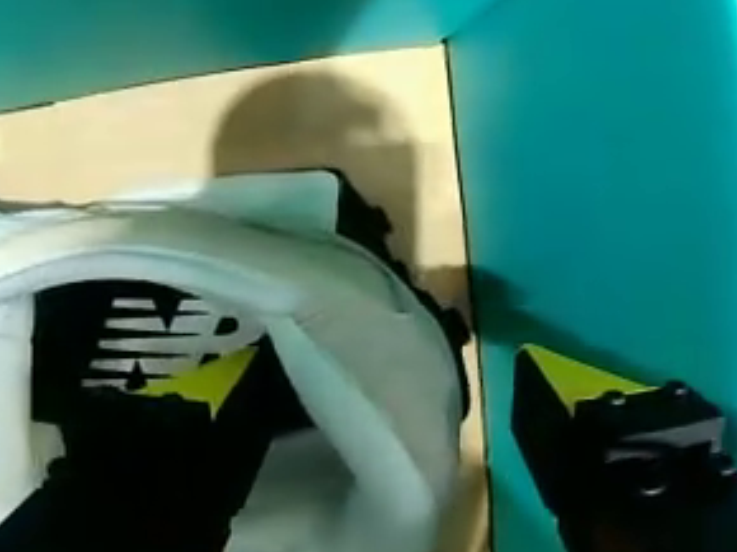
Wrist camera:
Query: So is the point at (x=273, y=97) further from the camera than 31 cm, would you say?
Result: no
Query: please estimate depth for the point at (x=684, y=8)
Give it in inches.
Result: Depth: 2.7 in.
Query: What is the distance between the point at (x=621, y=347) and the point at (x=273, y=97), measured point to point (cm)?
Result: approx 13.1 cm
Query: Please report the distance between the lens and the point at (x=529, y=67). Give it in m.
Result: 0.125 m.
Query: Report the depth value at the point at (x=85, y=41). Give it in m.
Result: It's roughly 0.106 m from the lens.
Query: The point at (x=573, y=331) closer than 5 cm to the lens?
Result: no
